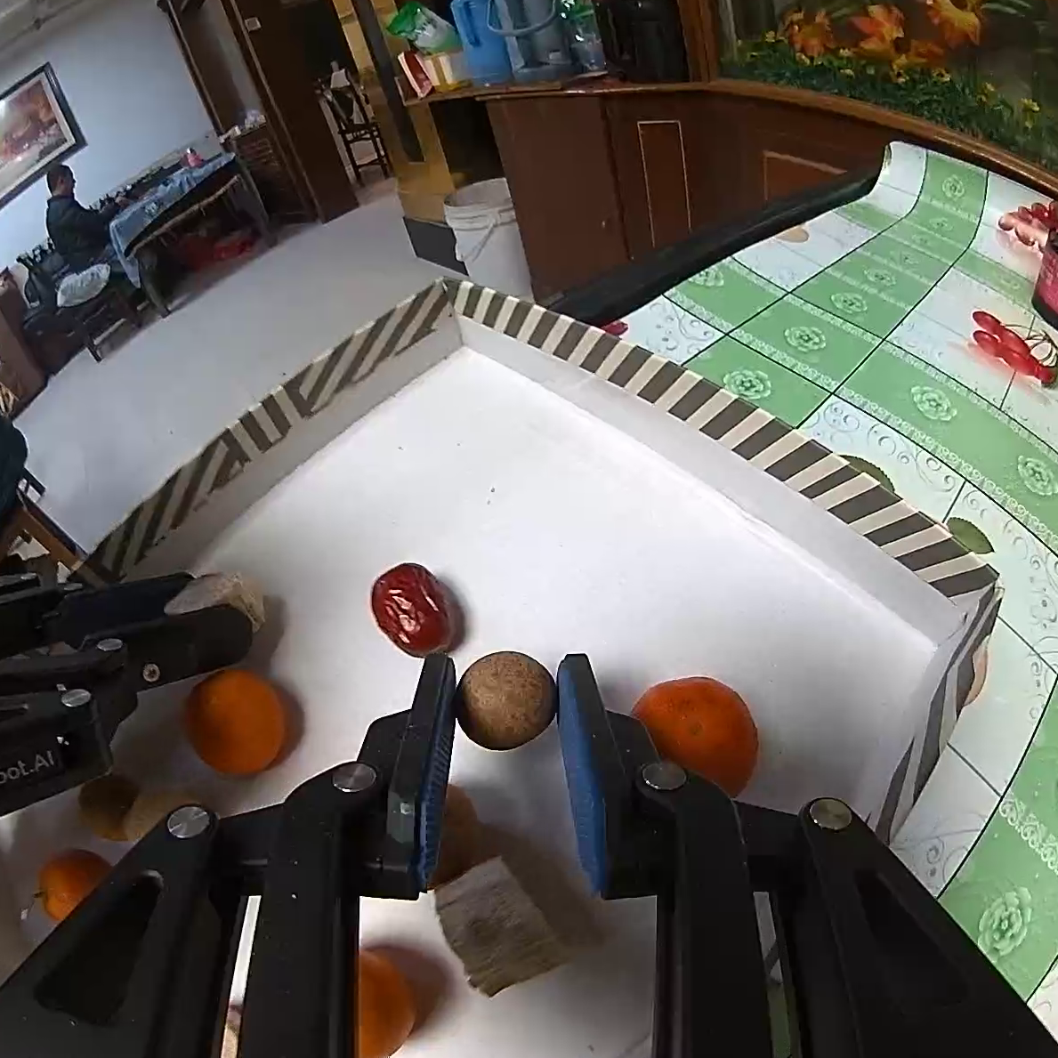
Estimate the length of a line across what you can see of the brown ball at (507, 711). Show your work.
Physical span ≈ 2.2 cm
Opposite edges: (507, 651), (507, 750)
Apparent span = 750 − 651 = 99 px
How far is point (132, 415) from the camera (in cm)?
211.4
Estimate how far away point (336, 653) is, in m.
0.164
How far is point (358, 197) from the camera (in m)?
3.242
